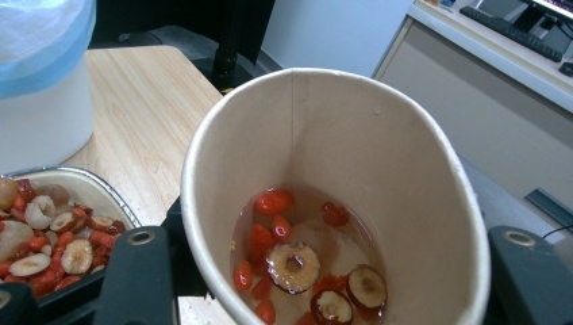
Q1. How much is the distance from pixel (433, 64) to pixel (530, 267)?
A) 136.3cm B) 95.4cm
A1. A

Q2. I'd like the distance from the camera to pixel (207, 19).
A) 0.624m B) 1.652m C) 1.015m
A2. B

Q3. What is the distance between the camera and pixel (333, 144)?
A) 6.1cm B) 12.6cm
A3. B

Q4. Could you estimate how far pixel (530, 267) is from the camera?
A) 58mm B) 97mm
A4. A

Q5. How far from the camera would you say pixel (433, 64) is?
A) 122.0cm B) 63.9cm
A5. A

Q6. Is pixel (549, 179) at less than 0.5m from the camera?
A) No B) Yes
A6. A

